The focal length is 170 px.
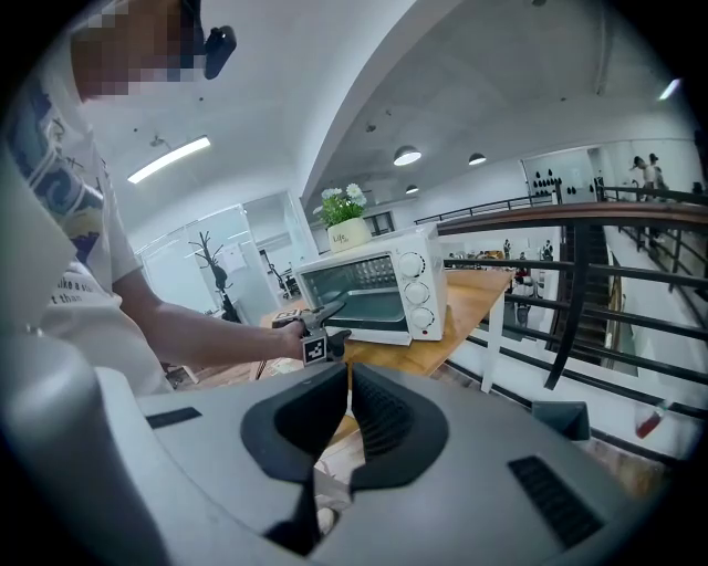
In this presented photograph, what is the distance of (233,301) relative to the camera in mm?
2695

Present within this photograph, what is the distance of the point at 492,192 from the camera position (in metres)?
3.83

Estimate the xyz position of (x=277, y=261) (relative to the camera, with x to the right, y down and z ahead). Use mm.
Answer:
(-1806, -487, 3835)

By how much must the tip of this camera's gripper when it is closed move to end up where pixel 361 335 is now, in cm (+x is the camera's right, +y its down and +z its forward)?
(3.7, 11.1, 38.3)

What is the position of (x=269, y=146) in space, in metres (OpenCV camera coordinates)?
(-1.581, -2.610, 2.493)

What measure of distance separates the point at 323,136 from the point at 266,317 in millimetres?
1891

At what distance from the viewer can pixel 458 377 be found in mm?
967

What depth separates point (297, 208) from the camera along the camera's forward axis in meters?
3.09

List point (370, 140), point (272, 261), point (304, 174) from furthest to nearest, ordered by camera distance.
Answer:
point (272, 261) → point (370, 140) → point (304, 174)

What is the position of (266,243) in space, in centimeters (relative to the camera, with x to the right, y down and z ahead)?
(-192.1, -85.0, 346.3)

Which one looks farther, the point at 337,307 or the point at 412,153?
the point at 412,153

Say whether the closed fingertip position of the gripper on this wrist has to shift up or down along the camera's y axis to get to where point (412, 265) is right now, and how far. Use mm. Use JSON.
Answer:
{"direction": "up", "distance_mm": 84}

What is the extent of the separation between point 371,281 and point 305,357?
1.544 feet

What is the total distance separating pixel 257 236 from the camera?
3.33 meters

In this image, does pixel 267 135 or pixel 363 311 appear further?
pixel 267 135

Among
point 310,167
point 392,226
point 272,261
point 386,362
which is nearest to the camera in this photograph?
point 386,362

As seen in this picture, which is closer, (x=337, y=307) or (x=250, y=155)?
(x=337, y=307)

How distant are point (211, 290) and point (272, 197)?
2.13m

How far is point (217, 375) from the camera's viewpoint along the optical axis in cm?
190.0

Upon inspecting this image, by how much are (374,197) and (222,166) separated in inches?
172.91

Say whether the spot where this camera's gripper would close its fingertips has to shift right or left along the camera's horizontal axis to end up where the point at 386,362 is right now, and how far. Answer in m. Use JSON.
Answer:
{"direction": "right", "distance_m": 0.095}

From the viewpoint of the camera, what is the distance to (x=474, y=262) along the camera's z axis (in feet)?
2.47

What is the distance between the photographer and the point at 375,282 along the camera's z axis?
2.309 ft

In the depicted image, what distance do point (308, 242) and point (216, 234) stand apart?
1785 mm

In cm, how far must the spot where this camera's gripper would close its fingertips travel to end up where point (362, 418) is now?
4.1

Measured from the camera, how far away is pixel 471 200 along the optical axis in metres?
4.44

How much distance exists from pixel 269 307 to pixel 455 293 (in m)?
3.28
